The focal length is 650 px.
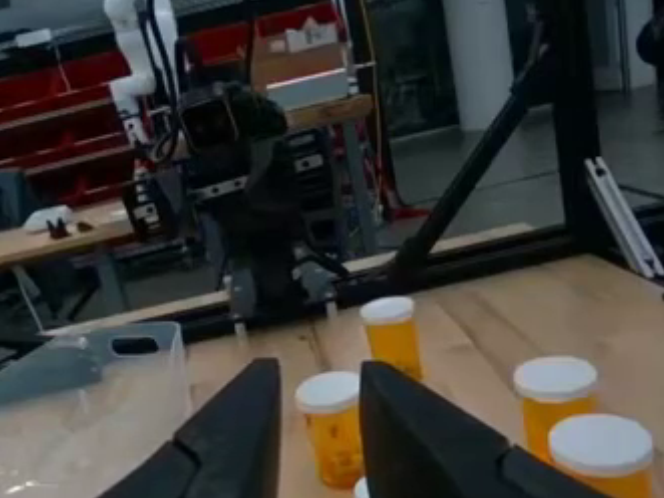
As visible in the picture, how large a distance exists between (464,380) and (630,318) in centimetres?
16.7

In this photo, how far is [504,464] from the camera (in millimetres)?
70

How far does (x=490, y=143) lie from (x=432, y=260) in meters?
0.149

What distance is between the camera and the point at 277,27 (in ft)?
10.003

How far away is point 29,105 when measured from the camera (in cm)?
368.6

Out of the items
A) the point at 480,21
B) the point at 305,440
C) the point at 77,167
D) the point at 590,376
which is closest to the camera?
the point at 590,376

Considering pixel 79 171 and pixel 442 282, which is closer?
pixel 442 282

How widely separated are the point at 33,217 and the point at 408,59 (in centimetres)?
329.3

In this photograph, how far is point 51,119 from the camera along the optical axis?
3663 millimetres

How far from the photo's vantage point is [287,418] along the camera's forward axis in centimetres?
52.0

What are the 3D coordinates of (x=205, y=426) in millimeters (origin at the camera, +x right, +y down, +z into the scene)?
(-15, 22, 77)

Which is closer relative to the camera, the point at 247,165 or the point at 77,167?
the point at 247,165

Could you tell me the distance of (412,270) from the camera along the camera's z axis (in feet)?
2.485

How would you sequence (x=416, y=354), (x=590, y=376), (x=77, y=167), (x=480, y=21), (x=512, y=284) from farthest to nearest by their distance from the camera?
(x=480, y=21) > (x=77, y=167) > (x=512, y=284) > (x=416, y=354) > (x=590, y=376)

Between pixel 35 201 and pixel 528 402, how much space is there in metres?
3.402

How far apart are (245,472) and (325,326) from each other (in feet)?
2.110

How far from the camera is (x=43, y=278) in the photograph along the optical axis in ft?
10.901

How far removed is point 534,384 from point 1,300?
3933mm

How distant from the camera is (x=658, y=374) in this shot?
1.606 ft

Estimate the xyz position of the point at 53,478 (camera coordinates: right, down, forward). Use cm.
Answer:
(-22.0, 18.1, 48.3)

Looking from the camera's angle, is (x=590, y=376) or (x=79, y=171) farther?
(x=79, y=171)

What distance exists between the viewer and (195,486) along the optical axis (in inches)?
2.45

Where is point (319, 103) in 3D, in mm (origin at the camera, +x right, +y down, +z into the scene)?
(-46, -476, 2173)
